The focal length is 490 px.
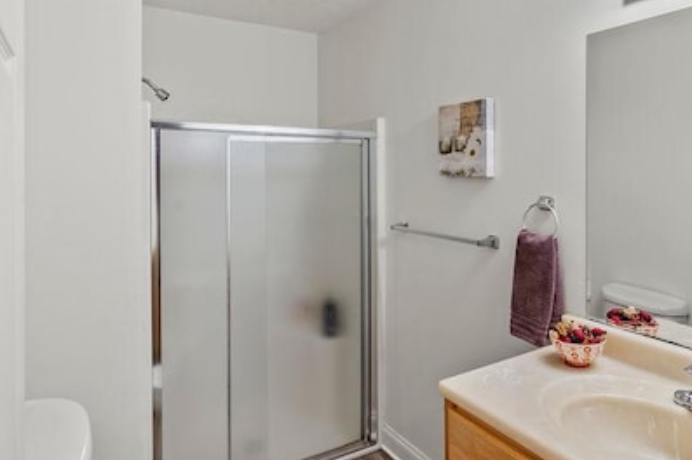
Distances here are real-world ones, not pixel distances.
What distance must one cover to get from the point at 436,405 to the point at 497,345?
0.51 metres

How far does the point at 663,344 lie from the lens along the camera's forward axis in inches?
51.4

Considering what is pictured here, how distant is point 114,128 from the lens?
69.3 inches

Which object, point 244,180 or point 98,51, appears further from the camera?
point 244,180

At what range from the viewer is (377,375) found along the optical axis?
2.64 meters

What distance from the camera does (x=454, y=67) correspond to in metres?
1.93

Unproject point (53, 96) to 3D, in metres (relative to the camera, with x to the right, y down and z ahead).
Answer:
(-0.96, -0.45, 1.67)

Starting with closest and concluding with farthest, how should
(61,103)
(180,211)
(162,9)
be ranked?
(61,103) → (180,211) → (162,9)

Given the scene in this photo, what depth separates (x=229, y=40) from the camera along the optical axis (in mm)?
2826

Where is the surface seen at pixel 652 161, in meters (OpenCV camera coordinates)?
(0.85, -0.19, 1.30)

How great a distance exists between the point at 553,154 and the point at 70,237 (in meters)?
1.63

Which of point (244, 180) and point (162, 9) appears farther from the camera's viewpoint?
point (162, 9)

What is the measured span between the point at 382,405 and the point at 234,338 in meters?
0.87

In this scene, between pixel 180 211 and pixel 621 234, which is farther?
pixel 180 211

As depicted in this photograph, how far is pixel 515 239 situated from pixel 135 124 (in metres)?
1.41

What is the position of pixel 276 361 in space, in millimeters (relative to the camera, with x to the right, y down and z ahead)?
(-313, 597, 2406)

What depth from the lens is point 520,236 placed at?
63.4 inches

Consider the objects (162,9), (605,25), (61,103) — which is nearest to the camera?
(605,25)

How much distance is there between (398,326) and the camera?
249 cm

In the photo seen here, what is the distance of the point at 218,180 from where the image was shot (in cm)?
216

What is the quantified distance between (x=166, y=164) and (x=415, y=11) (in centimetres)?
127

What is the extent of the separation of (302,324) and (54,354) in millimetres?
1028

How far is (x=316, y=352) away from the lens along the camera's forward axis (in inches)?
99.2
